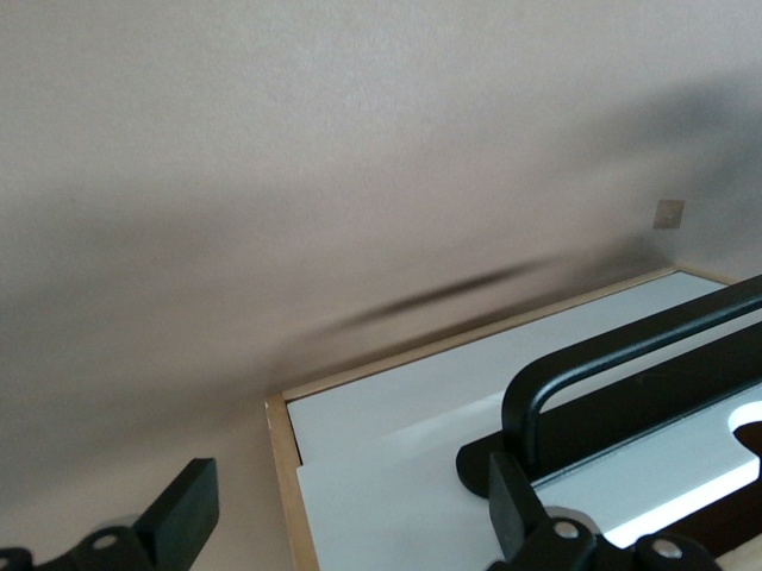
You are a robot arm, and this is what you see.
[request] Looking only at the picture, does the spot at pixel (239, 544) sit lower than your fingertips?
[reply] Yes.
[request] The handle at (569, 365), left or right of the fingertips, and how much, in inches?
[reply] 3.1 in right.
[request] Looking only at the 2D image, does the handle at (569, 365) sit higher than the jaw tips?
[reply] Yes.
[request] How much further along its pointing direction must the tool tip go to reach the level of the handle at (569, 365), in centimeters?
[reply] Roughly 1.0 cm.
